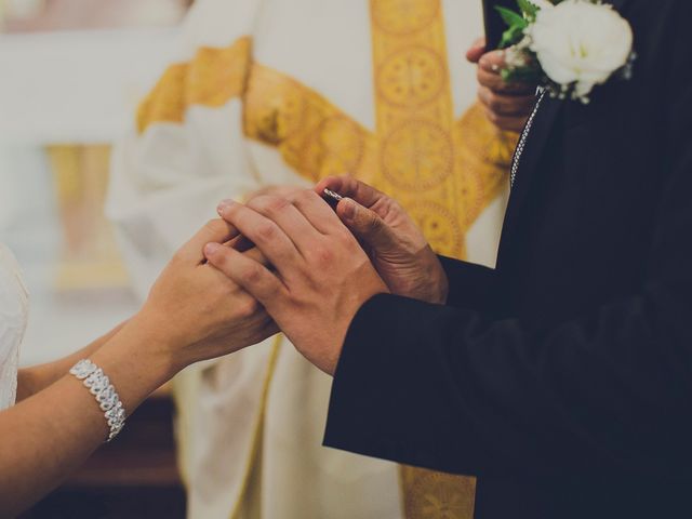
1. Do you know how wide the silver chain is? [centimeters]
0.6 cm
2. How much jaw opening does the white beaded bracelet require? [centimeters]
1.5 cm
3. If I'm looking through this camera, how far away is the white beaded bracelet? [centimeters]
93.7 cm
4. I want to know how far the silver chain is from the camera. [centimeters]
96.3 cm
